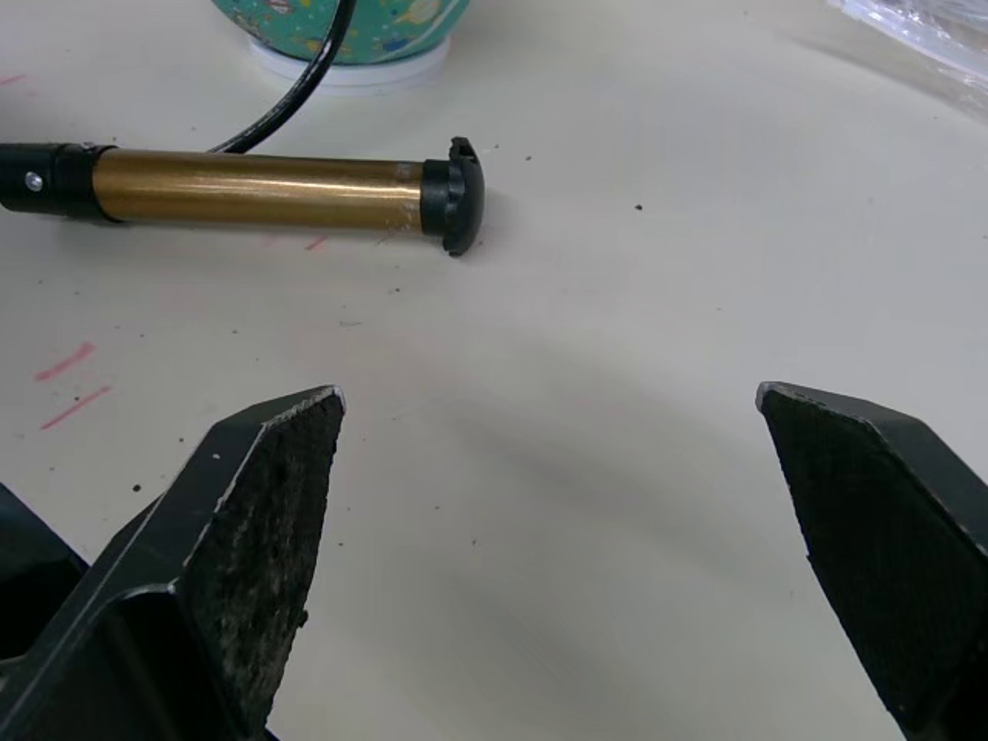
Planning a pinch grasp: is the black fitting located at (451, 184) narrower than the 50 mm finger gap?

yes

How long is it, the black fitting located at (451, 184), in millimeters?

~43 mm

Depth to the black fitting located at (451, 184), please. (in millimeters)

~228 mm

